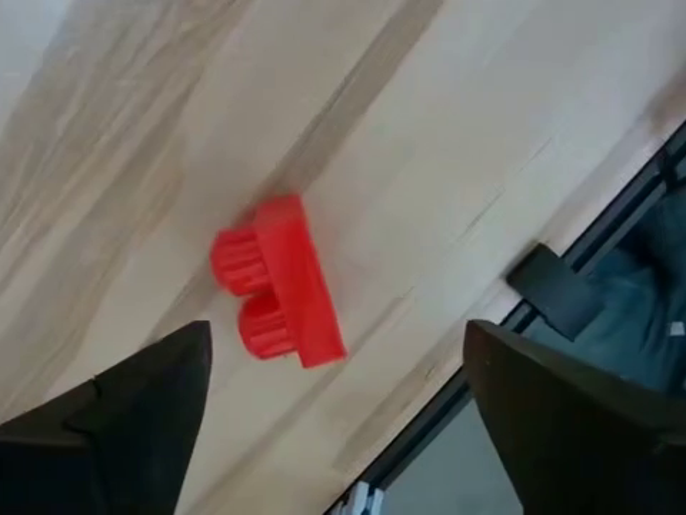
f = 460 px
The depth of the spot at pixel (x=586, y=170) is 229 millimeters.
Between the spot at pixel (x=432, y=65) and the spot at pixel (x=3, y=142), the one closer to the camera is the spot at pixel (x=3, y=142).
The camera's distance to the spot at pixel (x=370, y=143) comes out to 194 millimeters.
